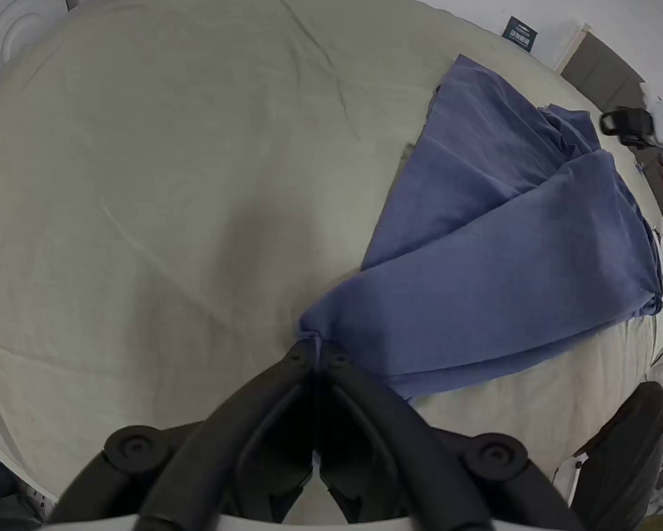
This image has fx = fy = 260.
[INFO] depth of point <306, 37> (centimeters): 21
[INFO] point <436, 20> camera range (centimeters): 41
[INFO] camera-to-point <173, 214> distance (centimeters): 12
[INFO] point <256, 27> depth value (centimeters): 21
